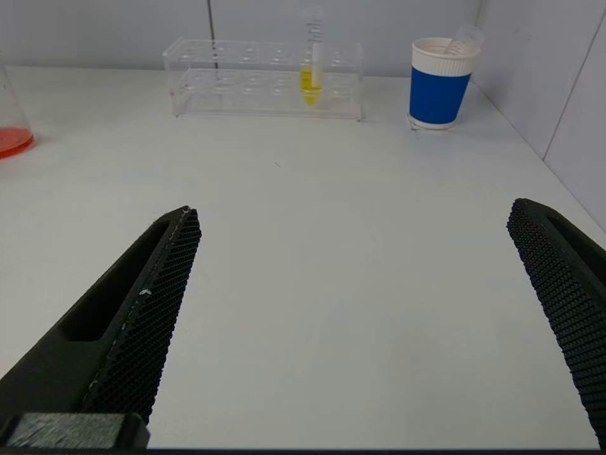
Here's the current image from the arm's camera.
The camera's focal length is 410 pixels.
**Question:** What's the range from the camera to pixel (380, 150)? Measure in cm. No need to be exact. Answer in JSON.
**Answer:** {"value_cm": 46}

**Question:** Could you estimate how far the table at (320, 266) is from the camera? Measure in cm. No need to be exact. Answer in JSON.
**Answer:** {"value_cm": 31}

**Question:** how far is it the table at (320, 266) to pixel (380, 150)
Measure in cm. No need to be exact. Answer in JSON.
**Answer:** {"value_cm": 20}

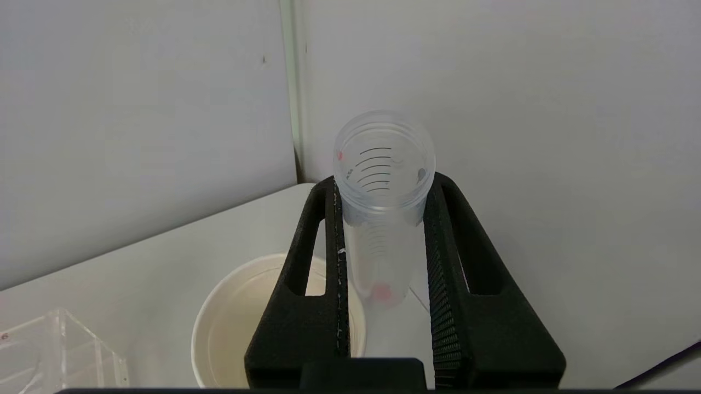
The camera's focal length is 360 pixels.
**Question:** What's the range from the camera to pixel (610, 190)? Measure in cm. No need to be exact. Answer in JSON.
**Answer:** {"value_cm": 12}

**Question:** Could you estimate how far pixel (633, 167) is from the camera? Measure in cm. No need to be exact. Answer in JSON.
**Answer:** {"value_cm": 11}

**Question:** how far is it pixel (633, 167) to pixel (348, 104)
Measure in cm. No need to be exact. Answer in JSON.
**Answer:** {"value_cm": 20}

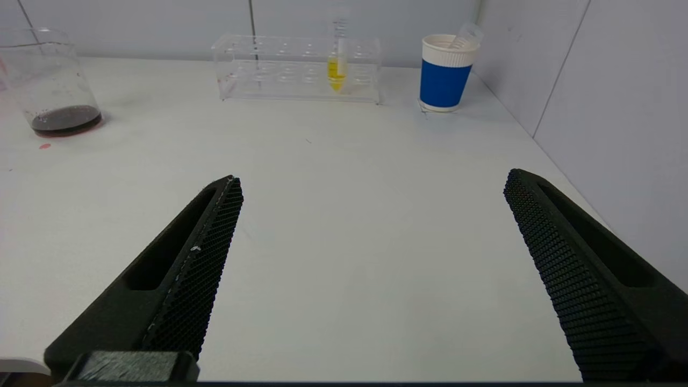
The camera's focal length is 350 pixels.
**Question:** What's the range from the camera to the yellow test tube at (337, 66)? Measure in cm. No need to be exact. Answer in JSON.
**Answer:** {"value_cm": 50}

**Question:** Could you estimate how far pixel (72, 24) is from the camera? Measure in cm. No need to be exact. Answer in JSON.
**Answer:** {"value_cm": 63}

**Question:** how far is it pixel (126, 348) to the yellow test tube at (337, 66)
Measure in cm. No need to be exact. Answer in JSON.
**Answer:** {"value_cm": 49}

